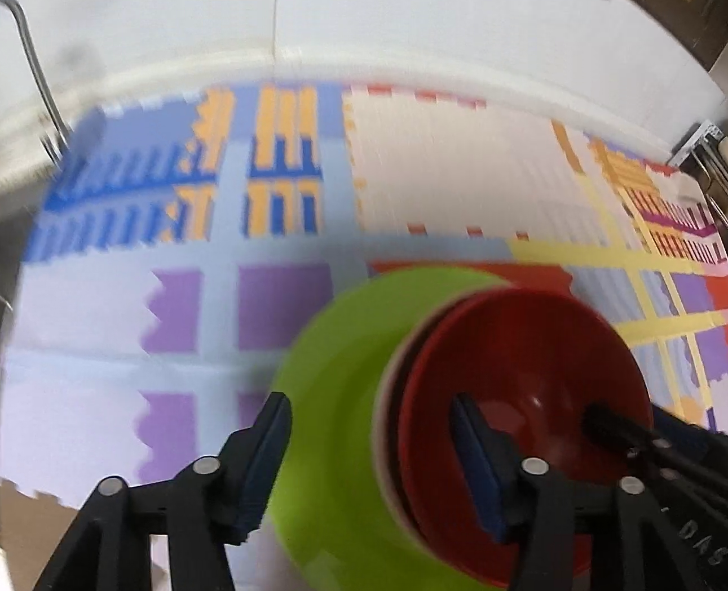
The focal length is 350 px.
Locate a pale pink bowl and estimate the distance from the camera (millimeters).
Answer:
(391, 380), 114 millimeters

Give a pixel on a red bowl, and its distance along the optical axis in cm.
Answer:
(533,373), 15.0 cm

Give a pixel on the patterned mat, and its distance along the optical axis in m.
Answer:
(459, 166), 0.297 m

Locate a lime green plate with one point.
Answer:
[330,436]

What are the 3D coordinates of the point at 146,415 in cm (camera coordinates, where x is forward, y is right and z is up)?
(16.2, -12.5, -6.7)

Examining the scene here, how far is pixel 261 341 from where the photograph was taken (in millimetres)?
195

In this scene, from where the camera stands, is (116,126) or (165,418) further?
(116,126)

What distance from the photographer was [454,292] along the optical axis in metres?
0.20

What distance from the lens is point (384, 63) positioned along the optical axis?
0.31m

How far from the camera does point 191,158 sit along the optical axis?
25.7 centimetres

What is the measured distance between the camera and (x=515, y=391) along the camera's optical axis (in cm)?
15.2

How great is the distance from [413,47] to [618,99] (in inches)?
13.07

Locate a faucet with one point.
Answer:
(30, 47)

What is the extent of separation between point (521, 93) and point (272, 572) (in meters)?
0.52

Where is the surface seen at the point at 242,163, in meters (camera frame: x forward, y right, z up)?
(0.260, -0.100, 0.110)

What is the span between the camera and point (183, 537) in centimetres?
4.9

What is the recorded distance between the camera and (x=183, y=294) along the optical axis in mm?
200

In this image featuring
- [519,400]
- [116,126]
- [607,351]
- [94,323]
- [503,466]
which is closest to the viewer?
[503,466]

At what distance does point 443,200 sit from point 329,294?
130mm

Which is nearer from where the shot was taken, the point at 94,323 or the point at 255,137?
the point at 94,323

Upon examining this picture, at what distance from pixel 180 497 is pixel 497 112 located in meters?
0.44

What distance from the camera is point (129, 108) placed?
269 mm
